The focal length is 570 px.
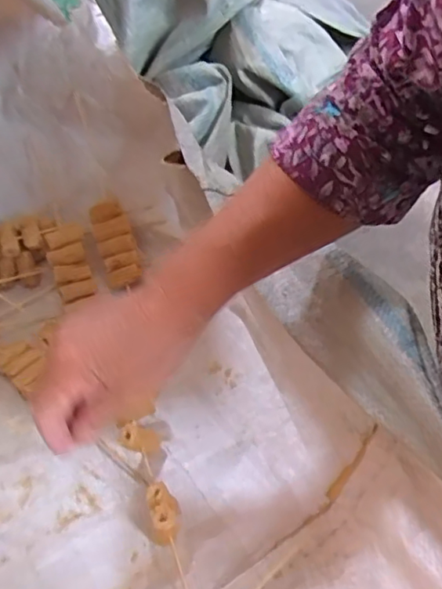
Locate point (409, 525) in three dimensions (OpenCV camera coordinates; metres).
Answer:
(0.131, 0.160, 0.385)

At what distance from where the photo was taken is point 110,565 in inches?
16.90

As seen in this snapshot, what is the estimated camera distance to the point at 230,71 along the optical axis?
29.92 inches

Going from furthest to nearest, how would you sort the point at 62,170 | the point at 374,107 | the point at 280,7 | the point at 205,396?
1. the point at 280,7
2. the point at 62,170
3. the point at 205,396
4. the point at 374,107

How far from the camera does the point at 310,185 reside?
35.2 cm

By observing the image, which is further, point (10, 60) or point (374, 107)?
point (10, 60)

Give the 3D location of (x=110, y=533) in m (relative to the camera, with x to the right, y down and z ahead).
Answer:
(-0.087, 0.189, 0.444)

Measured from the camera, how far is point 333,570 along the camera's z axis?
40.9cm

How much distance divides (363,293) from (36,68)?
48.2 centimetres

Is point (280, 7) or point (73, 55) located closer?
point (73, 55)

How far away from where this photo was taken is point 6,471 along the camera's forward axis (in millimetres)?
485

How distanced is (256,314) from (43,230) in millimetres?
271

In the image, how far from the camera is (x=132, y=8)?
775 millimetres

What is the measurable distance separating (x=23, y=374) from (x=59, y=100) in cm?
32.1

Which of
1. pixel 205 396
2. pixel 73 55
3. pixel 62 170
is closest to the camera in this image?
pixel 205 396

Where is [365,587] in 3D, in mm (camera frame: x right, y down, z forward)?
(99, 201, 379)

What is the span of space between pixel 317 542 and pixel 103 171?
47.7 centimetres

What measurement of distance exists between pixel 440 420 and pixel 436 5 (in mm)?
206

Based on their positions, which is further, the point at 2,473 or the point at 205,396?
the point at 205,396

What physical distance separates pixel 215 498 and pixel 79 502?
0.111 meters

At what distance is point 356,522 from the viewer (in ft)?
1.385

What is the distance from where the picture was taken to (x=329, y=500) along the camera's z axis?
0.444m

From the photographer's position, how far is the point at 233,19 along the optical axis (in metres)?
0.805
